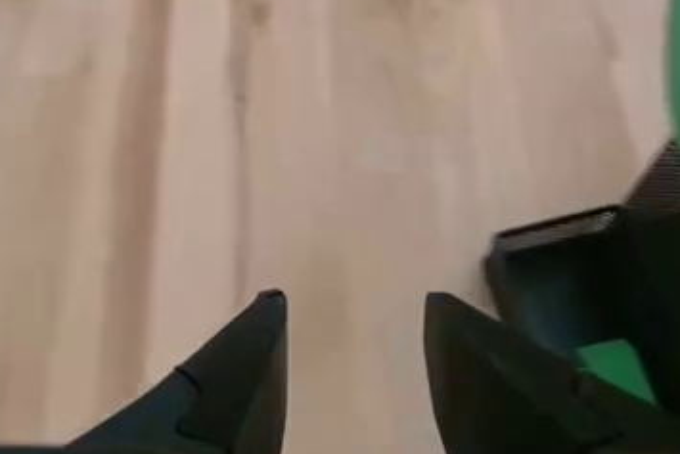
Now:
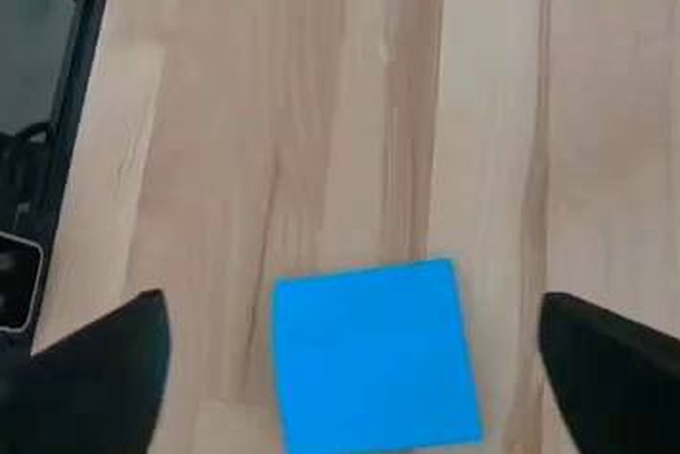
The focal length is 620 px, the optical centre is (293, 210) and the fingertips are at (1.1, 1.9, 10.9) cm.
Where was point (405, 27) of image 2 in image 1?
[124, 231]
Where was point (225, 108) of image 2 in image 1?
out of view
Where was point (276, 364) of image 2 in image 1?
out of view
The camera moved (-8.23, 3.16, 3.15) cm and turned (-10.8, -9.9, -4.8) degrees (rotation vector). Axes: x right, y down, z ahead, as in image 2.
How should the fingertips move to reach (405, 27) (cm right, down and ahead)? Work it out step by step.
In image 1: (124, 231)
Lens distortion: small
With the camera's turn undone = (124, 231) rotated by (10.8, 9.9, 4.8) degrees = (237, 105)
Shift in x = 237 - 405 = -168 px
Pixels from centre = 237 - 293 = -56 px
Depth = (focal length × move right - pixels from centre × move ahead) / shift = (620 × (-8.23) - (-56) × 3.15) / (-168) = (-5102.6 - (-176.4)) / (-168) = -4926.2 / (-168) = 29.3 cm
Right of the camera = (x - centre x) × depth / focal length = (405 - 293) × 29.3 / 620 = 5.3 cm
Down from the camera = (y - centre y) × depth / focal length = (27 - 210) × 29.3 / 620 = -8.6 cm
Offset = (right, down, depth) - fingertips = (5.3, -8.6, 29.3) - (1.1, 1.9, 10.9) = (4.2, -10.5, 18.4) cm
If I closed now, would that point be between the fingertips? no
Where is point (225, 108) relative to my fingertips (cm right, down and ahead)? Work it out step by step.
In image 1: out of view, so can't triangulate
Depth ≈ 30.7 cm
Right of the camera = (x - centre x) × depth / focal length = (225 - 293) × 30.7 / 620 = -3.4 cm
Down from the camera = (y - centre y) × depth / focal length = (108 - 210) × 30.7 / 620 = -5.1 cm
Offset = (right, down, depth) - fingertips = (-3.4, -5.1, 30.7) - (1.1, 1.9, 10.9) = (-4.5, -7.0, 19.8) cm
If I closed now, would that point be between the fingertips? no
